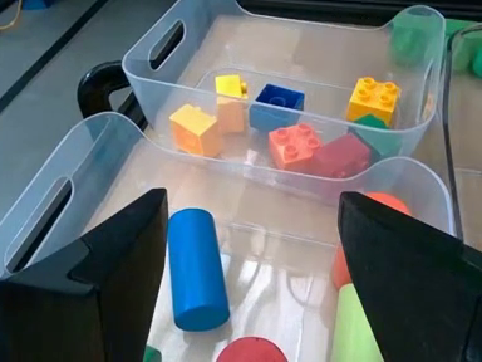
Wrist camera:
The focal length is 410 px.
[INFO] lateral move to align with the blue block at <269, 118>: right by 28 millimetres
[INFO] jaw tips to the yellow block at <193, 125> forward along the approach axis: 183 millimetres
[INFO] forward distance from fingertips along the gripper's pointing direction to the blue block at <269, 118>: 148 millimetres
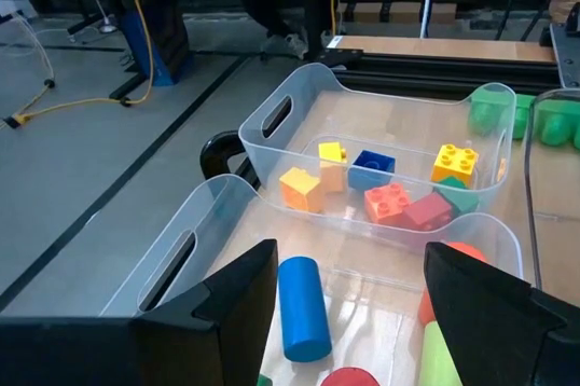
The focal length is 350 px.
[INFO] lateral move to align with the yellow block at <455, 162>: right by 117 millimetres
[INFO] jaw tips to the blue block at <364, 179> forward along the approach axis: 145 millimetres
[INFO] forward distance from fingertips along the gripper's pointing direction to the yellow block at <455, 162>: 206 millimetres
